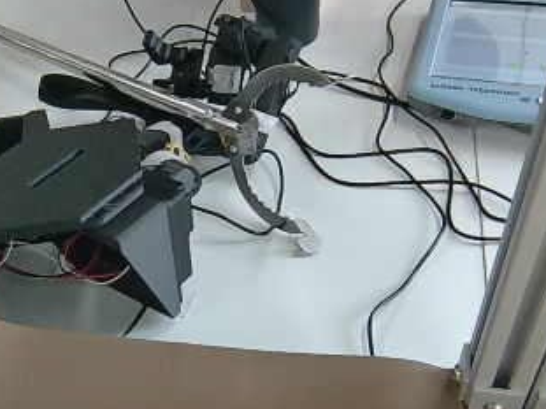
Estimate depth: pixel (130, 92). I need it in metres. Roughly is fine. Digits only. 0.78
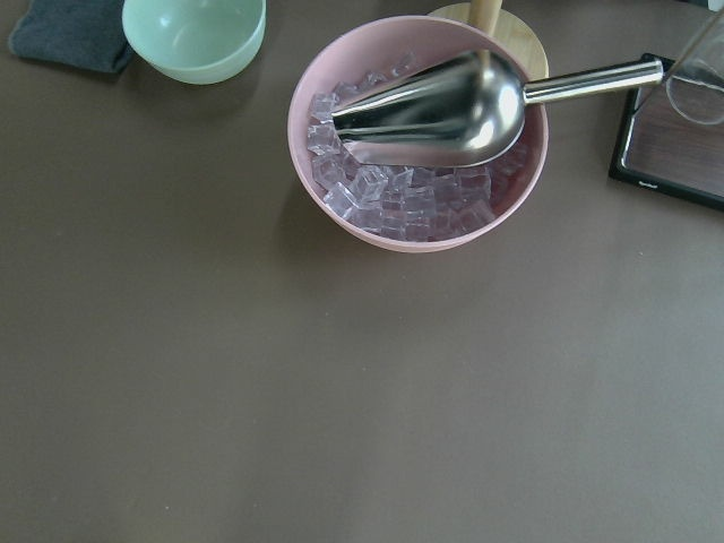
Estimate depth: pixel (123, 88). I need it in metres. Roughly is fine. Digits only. 0.57
